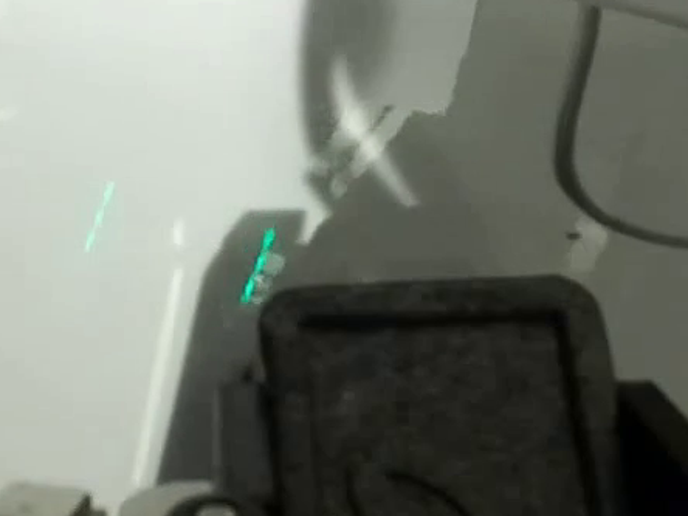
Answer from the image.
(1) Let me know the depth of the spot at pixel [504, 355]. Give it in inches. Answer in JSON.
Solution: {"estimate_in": 6.4}
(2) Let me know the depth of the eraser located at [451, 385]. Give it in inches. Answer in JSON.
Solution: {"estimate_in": 6.2}
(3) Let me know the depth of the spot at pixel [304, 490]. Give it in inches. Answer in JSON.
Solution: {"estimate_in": 5.7}
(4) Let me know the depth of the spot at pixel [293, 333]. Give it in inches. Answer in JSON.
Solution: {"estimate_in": 6.2}
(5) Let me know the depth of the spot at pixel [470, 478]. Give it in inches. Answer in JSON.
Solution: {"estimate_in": 5.9}
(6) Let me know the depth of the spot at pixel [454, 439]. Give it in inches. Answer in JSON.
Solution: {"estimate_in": 6.0}
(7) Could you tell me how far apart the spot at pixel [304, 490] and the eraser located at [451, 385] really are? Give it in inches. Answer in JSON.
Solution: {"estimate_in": 1.0}
